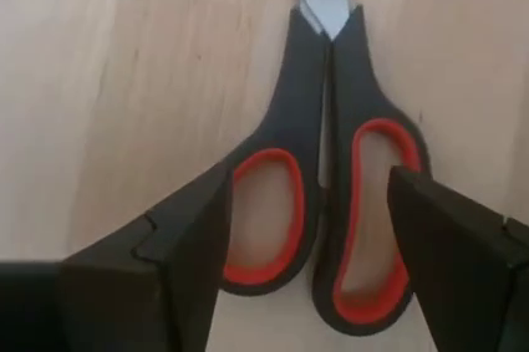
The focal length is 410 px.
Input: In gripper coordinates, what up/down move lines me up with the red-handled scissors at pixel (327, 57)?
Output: Move the gripper 30 mm up.
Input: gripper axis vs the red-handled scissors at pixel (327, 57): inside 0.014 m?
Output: no
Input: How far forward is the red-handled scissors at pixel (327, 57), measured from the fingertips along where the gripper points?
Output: 34 mm along the approach axis.
